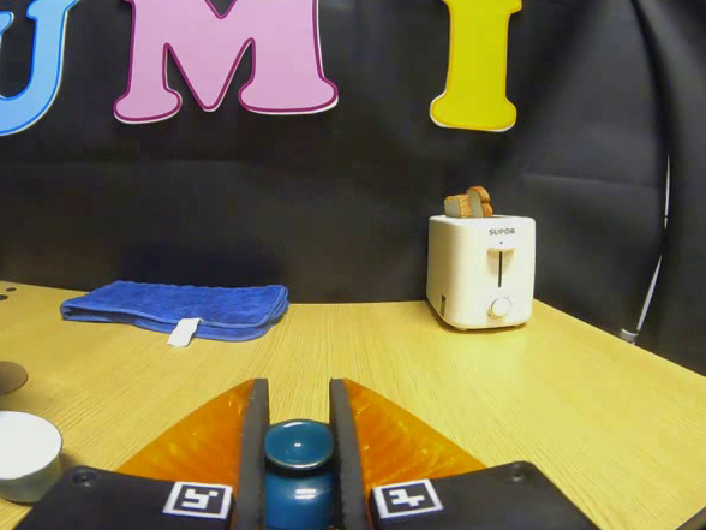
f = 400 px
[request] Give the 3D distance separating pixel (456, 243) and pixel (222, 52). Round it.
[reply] I'd say 50 centimetres.
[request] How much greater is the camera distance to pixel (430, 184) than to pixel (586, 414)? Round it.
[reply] About 38 centimetres further away.
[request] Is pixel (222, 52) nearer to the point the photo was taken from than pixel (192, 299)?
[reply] Yes.
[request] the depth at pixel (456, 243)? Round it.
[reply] Around 52 centimetres.
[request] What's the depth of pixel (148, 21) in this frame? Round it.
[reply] Roughly 46 centimetres from the viewpoint.
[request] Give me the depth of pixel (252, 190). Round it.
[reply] Roughly 62 centimetres from the viewpoint.
